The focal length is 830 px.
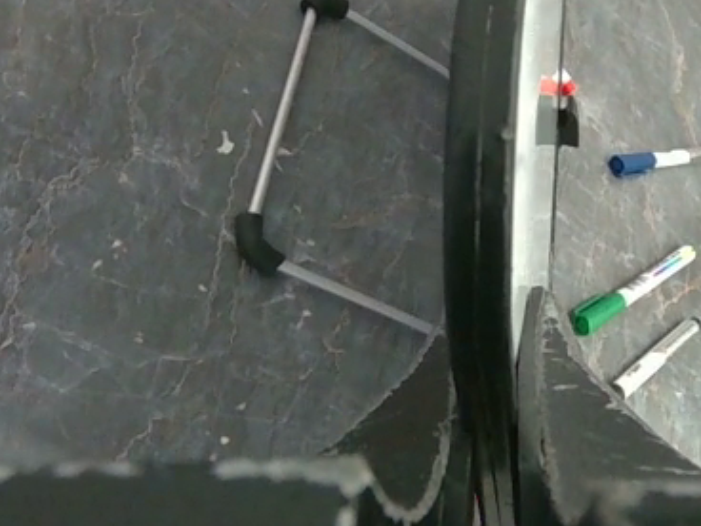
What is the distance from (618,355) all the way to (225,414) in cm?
22.4

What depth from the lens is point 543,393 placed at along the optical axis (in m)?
0.10

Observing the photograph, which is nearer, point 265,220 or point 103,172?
point 103,172

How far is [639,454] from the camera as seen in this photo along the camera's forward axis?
7.8 centimetres

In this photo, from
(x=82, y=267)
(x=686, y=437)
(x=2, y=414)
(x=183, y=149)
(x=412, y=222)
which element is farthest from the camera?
(x=686, y=437)

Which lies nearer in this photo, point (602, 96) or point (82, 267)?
point (82, 267)

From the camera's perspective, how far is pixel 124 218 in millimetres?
310

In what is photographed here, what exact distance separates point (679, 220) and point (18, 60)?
394mm

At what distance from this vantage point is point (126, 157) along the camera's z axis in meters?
0.32

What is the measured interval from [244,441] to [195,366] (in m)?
0.03

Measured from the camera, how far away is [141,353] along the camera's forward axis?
11.59 inches

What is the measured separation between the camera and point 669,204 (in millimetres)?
520

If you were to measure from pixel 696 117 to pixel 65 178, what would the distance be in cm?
46.8

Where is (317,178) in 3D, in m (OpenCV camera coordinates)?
(-0.013, -0.037, 0.364)

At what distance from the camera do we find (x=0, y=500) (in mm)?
39

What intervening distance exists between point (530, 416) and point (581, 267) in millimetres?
367

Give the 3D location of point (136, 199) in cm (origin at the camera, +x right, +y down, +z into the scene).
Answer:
(-7.5, -2.3, 31.4)

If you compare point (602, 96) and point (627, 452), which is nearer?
point (627, 452)

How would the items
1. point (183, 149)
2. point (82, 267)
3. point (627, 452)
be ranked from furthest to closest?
point (183, 149), point (82, 267), point (627, 452)

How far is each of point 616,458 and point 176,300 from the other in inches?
9.70

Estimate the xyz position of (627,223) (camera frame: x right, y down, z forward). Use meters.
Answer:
(0.169, -0.023, 0.484)

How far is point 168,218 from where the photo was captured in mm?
319

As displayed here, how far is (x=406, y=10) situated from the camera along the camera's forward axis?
443 mm
